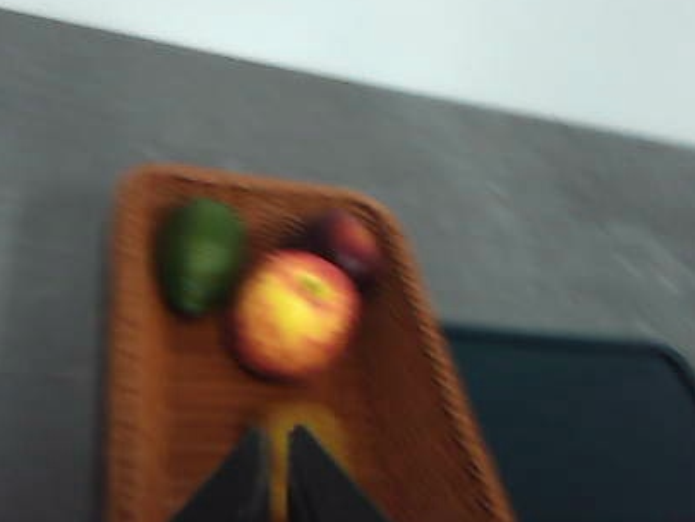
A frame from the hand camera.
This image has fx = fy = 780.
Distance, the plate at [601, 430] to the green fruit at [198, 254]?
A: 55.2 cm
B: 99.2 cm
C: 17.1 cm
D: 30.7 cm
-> D
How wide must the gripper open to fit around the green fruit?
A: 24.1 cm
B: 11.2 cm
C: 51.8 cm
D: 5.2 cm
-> D
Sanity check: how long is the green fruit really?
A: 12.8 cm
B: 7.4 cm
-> B
